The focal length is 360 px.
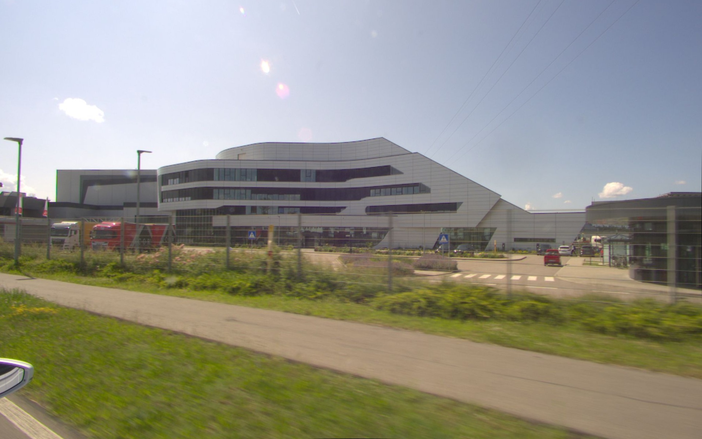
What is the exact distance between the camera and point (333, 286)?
8858mm

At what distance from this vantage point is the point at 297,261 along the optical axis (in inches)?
386

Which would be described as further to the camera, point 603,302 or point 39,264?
point 39,264

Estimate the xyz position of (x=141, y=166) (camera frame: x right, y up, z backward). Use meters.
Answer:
(-9.45, 2.57, -16.15)

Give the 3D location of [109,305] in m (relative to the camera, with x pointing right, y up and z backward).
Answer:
(-5.01, -1.57, -7.42)

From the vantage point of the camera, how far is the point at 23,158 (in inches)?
587

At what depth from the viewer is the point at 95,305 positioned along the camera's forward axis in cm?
738

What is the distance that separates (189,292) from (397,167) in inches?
2657

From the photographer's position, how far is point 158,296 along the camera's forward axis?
347 inches

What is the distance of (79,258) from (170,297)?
8.25 metres

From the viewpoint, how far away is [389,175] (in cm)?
7515

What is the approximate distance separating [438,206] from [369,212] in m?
15.5

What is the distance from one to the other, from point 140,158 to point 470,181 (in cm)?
5875

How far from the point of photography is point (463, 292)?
6981 millimetres

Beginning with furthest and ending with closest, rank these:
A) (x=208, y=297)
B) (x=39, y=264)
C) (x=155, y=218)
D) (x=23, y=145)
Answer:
1. (x=23, y=145)
2. (x=39, y=264)
3. (x=155, y=218)
4. (x=208, y=297)

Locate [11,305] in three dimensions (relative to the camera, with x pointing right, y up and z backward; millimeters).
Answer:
(-6324, -1421, -6685)

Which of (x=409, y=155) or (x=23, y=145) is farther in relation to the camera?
(x=409, y=155)

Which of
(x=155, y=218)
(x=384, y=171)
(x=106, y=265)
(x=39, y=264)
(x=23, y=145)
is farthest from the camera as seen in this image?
(x=384, y=171)

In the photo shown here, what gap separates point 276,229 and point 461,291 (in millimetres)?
5093

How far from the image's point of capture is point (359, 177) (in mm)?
79271

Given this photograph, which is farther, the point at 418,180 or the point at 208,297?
the point at 418,180

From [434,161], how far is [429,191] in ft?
18.1

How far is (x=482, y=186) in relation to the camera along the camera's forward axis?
212 feet
